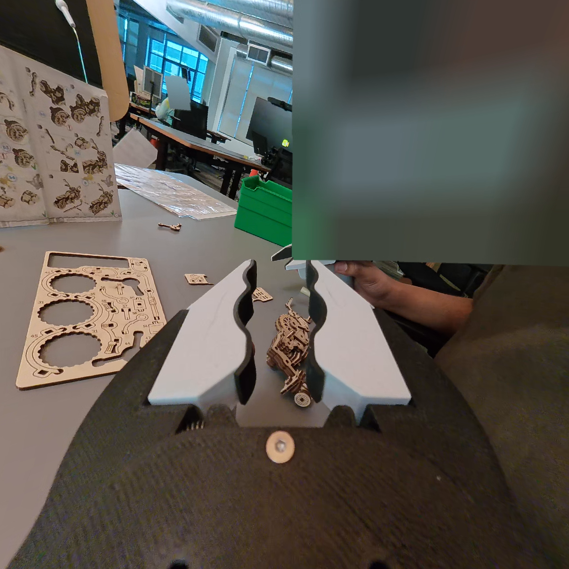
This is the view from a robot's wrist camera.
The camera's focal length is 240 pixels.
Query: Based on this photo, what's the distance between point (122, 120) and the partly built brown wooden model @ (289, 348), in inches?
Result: Around 209.9 inches
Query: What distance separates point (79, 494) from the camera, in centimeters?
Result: Around 4.7 centimeters
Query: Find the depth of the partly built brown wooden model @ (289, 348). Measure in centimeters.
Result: Around 21.7 centimeters
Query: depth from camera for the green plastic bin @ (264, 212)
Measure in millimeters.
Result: Around 515 millimeters
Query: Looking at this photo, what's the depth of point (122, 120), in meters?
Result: Around 3.922 meters
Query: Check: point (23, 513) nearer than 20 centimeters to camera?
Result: Yes
